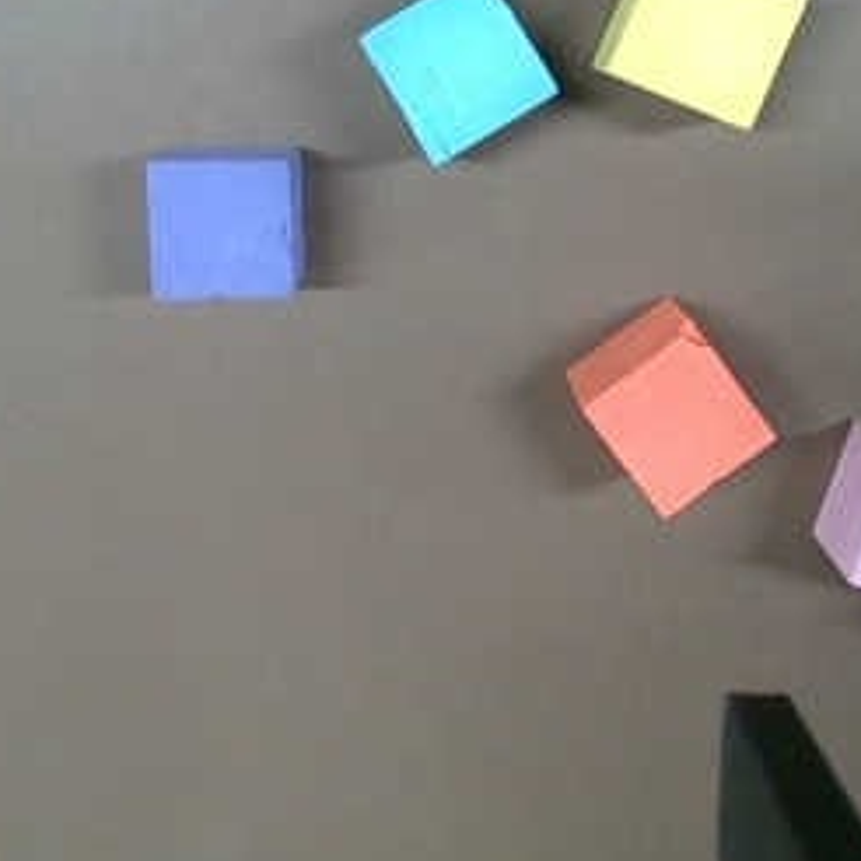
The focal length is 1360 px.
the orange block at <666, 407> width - 5.9 centimeters
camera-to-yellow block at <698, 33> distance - 54.8 centimeters
